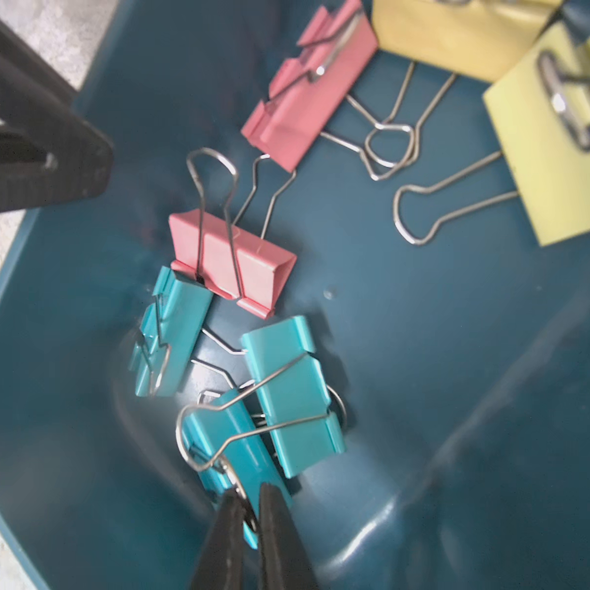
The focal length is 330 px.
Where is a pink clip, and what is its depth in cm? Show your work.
Location: (285, 124)
Opposite edges: (285, 60), (343, 98)
Size in pixels = √((343 - 285)² + (98 - 60)²) = 69 px
True size ≈ 2.6 cm
Depth = focal length × true size / size in pixels = 330 × 2.6 / 69 = 12.4 cm
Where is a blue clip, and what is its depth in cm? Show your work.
Location: (174, 318)
Opposite edges: (145, 396), (188, 279)
Size in pixels = √((188 - 145)² + (396 - 279)²) = 125 px
True size ≈ 5.2 cm
Depth = focal length × true size / size in pixels = 330 × 5.2 / 125 = 13.7 cm
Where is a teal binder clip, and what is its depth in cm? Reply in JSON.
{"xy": [243, 468], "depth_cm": 12.9}
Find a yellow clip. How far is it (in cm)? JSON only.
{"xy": [472, 38], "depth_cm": 10.0}
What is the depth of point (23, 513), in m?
0.114
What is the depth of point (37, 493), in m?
0.120
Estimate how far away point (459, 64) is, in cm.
10.5
